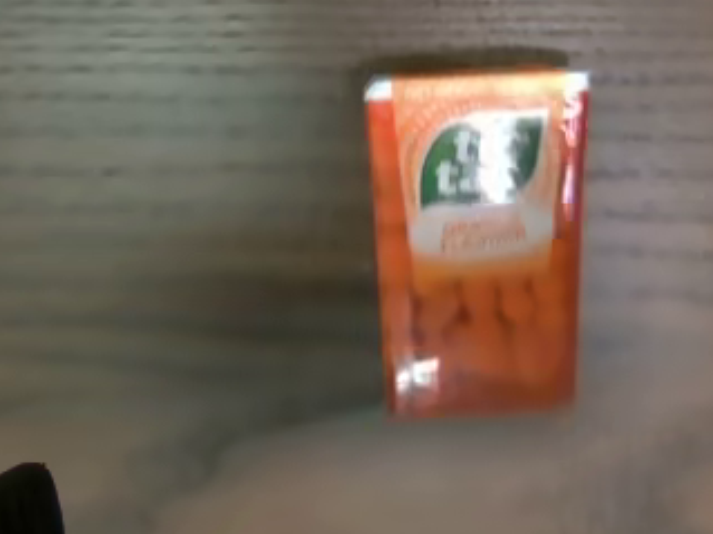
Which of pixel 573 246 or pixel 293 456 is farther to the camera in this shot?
pixel 293 456

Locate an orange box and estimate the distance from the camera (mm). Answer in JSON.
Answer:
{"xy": [477, 235], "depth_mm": 123}

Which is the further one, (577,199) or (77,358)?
(77,358)

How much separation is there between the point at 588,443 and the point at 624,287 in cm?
3.5

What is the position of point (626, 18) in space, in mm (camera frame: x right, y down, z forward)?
(49, -45, 128)

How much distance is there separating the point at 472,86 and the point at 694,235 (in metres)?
0.059

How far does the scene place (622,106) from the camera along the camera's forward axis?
0.132 metres

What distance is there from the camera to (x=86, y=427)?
0.491ft

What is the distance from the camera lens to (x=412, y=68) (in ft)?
0.426

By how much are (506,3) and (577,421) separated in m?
0.086

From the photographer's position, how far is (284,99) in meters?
0.131

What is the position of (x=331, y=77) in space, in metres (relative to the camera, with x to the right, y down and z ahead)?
(-0.004, -0.034, 0.130)

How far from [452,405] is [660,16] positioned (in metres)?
0.081

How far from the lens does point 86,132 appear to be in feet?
0.436

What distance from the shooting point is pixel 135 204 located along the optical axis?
0.448ft

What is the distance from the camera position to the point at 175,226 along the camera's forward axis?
0.453 feet

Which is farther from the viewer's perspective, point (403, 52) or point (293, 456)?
point (293, 456)

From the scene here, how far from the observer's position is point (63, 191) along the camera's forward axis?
13.6cm
